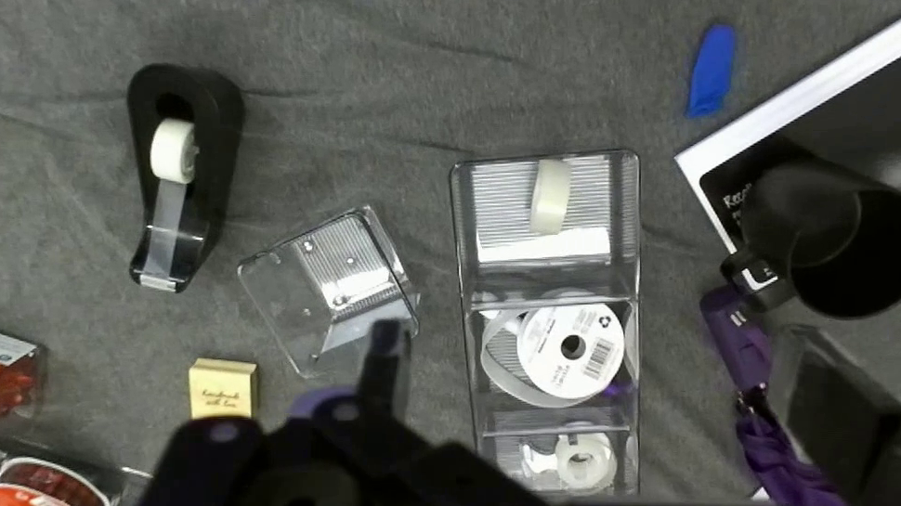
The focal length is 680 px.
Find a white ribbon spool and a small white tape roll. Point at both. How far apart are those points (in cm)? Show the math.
White ribbon spool: at (571, 348), depth ≈ 54.6 cm
Small white tape roll: at (552, 197), depth ≈ 47.3 cm
Gap across the image ≈ 11.6 cm
Depth gap = 54.6 - 47.3 = 7.3 cm
Distance = √(gap across the image² + depth gap²) = √(11.6² + 7.3²) = 13.7 cm
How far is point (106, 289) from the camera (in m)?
0.58
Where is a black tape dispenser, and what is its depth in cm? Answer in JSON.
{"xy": [182, 169], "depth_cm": 47.5}
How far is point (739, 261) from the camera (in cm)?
47.5
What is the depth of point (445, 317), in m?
0.57
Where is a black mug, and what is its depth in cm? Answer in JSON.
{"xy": [842, 244], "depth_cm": 47.3}
